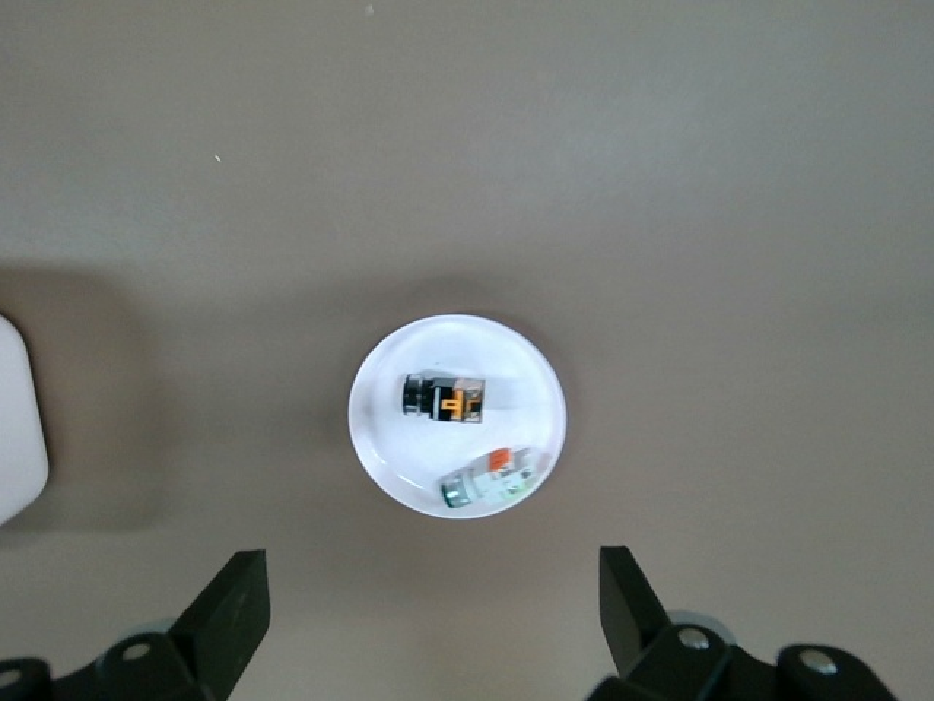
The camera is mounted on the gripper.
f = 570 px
> Which is in closer range of the fingertips, the plate at pixel <383, 440> or the switch at pixel <445, 399>?
the switch
